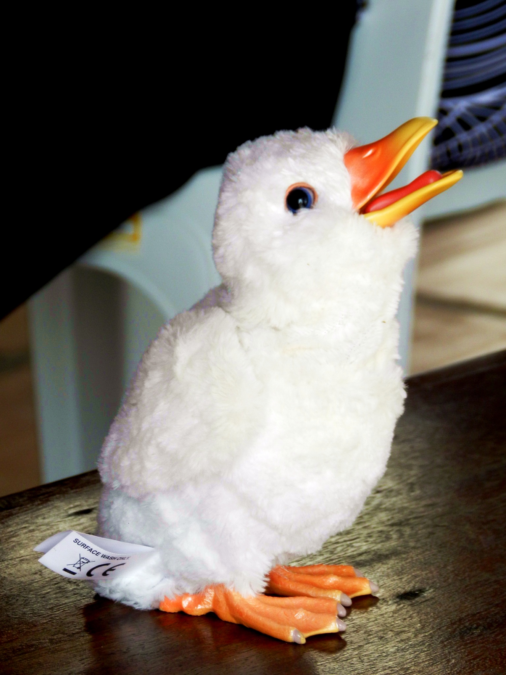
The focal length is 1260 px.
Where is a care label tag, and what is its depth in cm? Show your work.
Location: (90, 555)
Opposite edges: (34, 550), (151, 554)
Size in the image = √((151 - 34)² + (554 - 550)²) = 117 px
Actual size ≈ 4.3 cm
Distance from the camera = focal length · actual size / size in the image = 1260 · 4.3 / 117 = 46.3 cm
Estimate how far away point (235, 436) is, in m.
0.449
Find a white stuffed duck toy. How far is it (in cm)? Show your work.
Location: (269, 389)
Opposite edges: (200, 611), (350, 137)
Size in the image = √((350 - 200)² + (611 - 137)²) = 497 px
Actual size ≈ 17.9 cm
Distance from the camera = focal length · actual size / size in the image = 1260 · 17.9 / 497 = 45.4 cm
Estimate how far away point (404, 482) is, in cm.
60.3
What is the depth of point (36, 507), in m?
0.566
